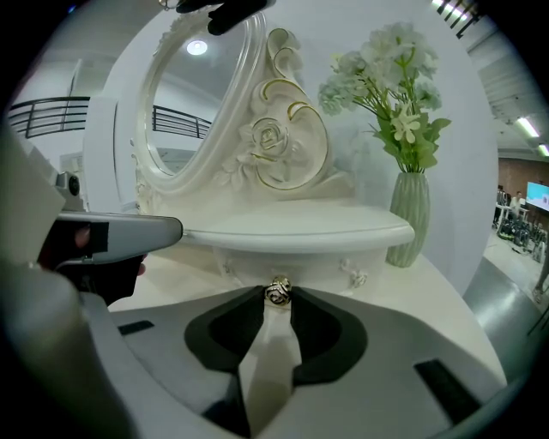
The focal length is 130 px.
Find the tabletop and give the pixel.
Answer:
(429, 295)

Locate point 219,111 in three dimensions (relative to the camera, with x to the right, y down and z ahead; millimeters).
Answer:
(-99, -188, 174)

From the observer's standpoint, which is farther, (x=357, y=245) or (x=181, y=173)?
(x=181, y=173)

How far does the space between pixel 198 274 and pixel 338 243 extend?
0.217m

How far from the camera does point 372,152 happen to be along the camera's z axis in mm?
185

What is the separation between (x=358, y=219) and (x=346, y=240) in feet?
0.100

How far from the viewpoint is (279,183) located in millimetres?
195

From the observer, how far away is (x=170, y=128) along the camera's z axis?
92.23 inches

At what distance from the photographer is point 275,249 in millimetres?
71

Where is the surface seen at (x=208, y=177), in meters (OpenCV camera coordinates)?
(-0.134, -0.086, 0.233)

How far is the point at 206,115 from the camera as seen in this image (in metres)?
3.088

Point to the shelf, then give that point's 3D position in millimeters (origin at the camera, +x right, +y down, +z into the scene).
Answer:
[300,229], at (14, 6, 76)

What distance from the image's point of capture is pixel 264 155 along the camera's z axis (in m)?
0.171

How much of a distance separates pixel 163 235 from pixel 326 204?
16.2 centimetres

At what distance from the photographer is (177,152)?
276.5 centimetres

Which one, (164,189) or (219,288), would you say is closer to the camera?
(219,288)

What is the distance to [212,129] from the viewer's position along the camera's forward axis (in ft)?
0.613

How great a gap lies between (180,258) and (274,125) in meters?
0.306

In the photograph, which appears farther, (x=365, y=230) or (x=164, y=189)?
(x=164, y=189)
